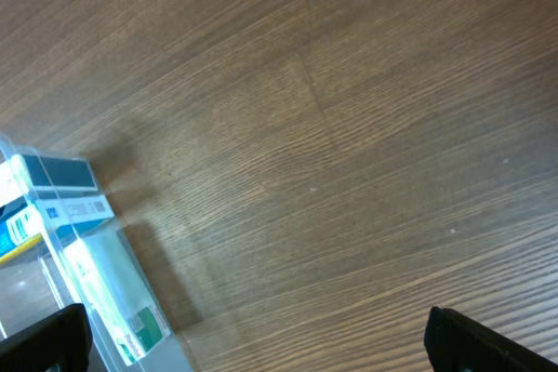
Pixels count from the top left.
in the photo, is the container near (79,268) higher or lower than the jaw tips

In the photo, the container near (79,268) appears higher than the jaw tips.

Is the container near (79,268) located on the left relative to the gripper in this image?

Yes

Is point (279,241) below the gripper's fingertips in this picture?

No.

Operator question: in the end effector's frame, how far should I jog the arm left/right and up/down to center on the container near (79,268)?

Go 16.4 centimeters left and 11.4 centimeters down.

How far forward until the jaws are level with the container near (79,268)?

Around 17.5 centimeters forward.

